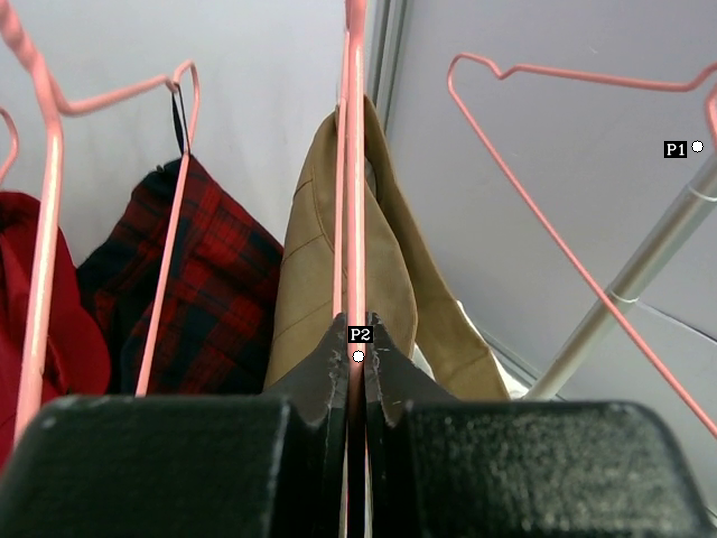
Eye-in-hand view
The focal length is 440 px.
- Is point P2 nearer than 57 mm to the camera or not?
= no
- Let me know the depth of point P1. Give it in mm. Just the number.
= 393
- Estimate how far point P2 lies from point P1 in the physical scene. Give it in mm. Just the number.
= 440
